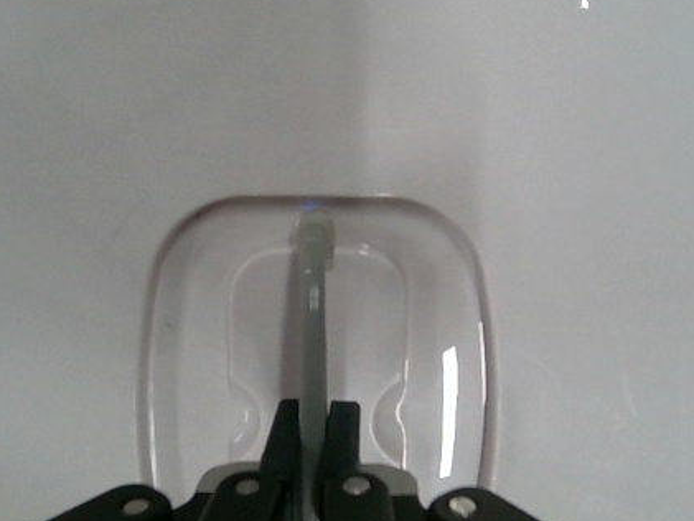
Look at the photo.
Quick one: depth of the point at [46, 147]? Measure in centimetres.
16.6 centimetres.
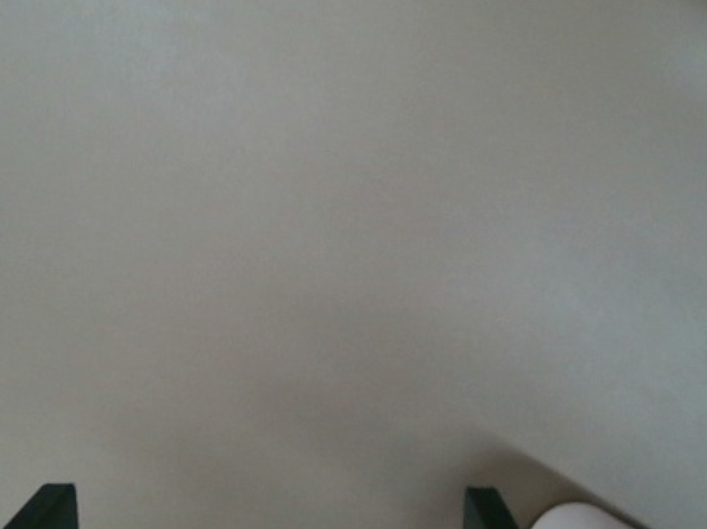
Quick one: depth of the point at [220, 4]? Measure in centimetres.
56.2 centimetres.
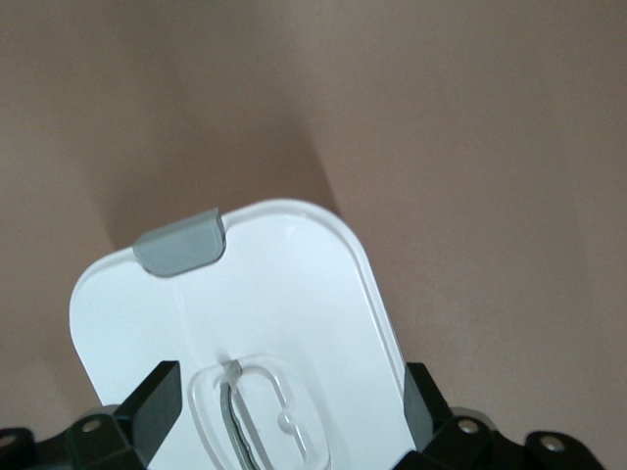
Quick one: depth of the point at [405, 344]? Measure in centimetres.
43.3 centimetres.
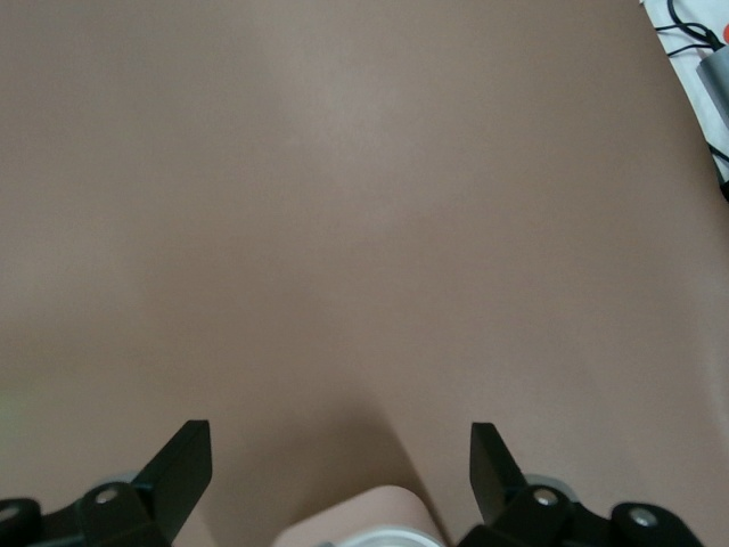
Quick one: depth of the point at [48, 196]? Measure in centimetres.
53.5 centimetres.
